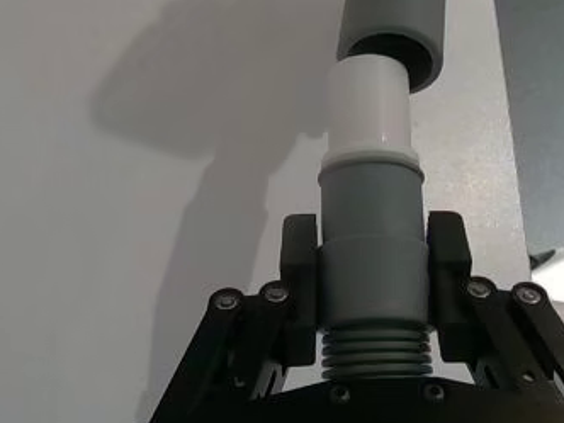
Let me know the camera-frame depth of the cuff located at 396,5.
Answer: 7 inches
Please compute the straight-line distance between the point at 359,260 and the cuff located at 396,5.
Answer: 3 inches
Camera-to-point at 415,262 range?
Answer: 6 inches
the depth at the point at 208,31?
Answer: 12 inches
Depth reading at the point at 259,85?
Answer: 12 inches
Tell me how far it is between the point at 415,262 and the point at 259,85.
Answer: 7 inches
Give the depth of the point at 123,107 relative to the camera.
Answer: 11 inches
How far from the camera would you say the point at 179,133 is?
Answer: 11 inches
